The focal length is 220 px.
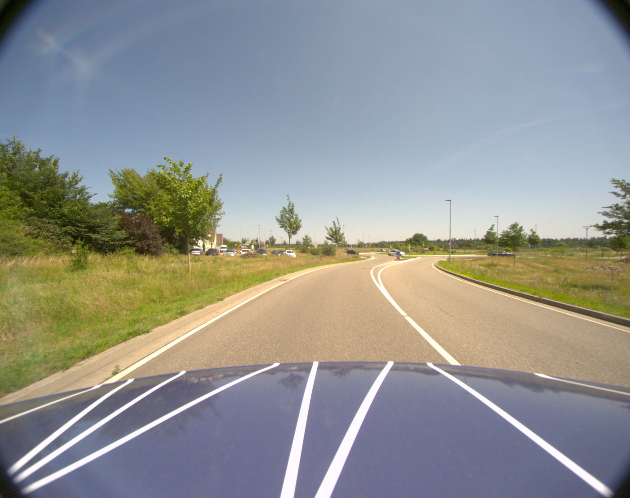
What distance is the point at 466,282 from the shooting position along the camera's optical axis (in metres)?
12.7

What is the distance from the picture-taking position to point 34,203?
15.6 m

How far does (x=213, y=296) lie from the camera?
7.55 meters

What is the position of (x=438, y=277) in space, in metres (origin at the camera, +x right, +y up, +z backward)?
(8.38, -1.75, -15.12)

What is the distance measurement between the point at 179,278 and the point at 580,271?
3021cm

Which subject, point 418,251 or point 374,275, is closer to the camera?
point 374,275

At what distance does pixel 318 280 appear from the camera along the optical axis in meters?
11.9

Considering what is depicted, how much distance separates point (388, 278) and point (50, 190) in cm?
2409

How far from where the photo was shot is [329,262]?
91.6ft

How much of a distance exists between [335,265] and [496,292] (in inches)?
657

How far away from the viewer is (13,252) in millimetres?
10460

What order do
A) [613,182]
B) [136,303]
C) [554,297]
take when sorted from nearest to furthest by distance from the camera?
[136,303], [554,297], [613,182]

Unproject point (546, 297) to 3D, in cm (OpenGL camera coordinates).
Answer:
(818, -164, -788)

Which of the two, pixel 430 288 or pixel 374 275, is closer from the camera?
pixel 430 288

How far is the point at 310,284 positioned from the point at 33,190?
2113 centimetres

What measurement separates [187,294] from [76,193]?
61.2 ft

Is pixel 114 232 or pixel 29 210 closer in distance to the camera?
pixel 29 210

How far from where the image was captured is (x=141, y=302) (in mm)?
5994

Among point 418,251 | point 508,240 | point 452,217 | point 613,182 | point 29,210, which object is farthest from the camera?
point 418,251

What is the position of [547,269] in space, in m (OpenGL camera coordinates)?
(22.29, -1.69, -21.35)

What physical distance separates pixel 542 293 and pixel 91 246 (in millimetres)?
27282

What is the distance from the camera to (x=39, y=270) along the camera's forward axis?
9620mm

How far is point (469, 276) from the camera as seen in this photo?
1509 cm
